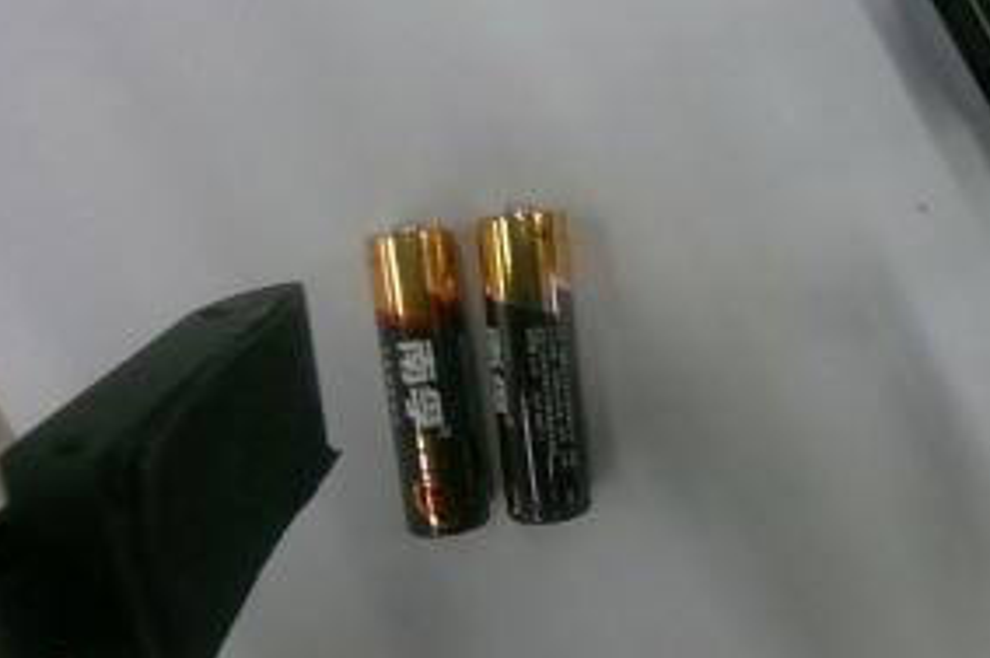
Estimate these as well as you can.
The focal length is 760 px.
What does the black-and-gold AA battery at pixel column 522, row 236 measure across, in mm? approx. 13 mm
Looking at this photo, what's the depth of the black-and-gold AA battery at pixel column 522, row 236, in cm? approx. 11.8 cm
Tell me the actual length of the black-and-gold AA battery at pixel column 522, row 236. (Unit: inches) approx. 2.0 in
